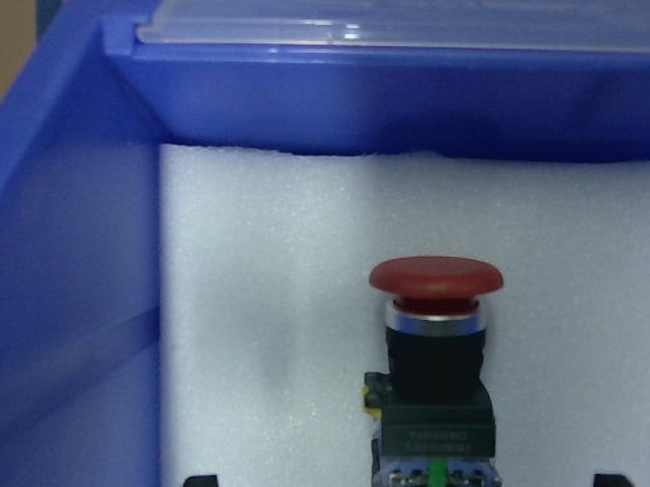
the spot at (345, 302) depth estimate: 19.9cm
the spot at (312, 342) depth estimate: 20.1cm
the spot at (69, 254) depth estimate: 14.7cm
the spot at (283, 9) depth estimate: 16.5cm
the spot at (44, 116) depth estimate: 13.7cm
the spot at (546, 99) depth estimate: 16.7cm
